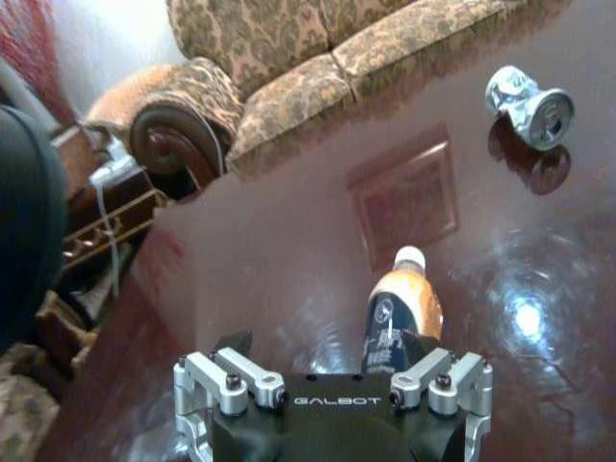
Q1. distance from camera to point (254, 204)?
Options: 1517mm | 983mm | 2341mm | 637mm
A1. 637mm

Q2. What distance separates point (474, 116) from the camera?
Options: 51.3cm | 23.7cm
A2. 51.3cm

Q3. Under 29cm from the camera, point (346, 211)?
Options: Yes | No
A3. No

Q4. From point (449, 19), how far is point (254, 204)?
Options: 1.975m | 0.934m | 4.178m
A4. 0.934m

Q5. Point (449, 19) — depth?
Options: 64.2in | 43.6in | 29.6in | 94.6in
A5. 43.6in

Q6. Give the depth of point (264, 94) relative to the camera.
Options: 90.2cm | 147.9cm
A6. 147.9cm

